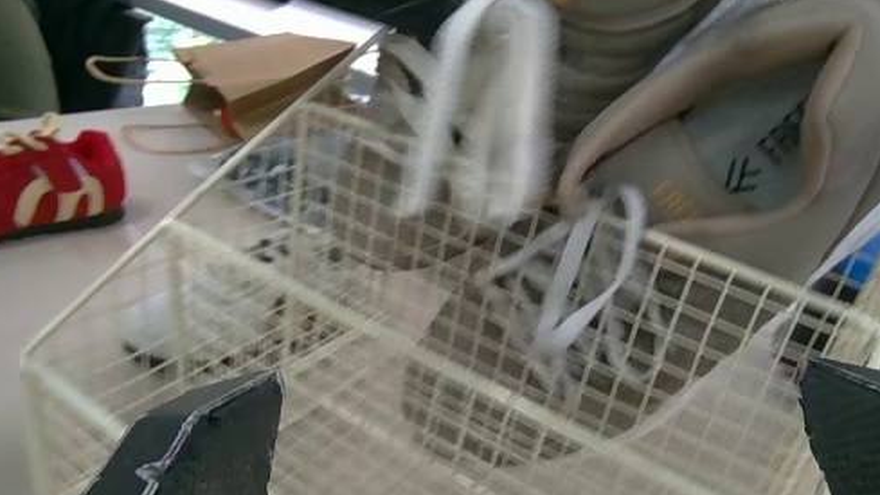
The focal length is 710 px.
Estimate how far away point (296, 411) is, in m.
0.385
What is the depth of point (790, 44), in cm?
20.4
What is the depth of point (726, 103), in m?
0.223
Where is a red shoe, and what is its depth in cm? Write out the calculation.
Pixel: (42, 184)
Edges: (2, 136), (19, 237)
Size in the image = √((19 − 2)² + (237 − 136)²) = 102 px
True size ≈ 6.9 cm
Distance from the camera = focal length × true size / size in the image = 710 × 6.9 / 102 = 48.0 cm
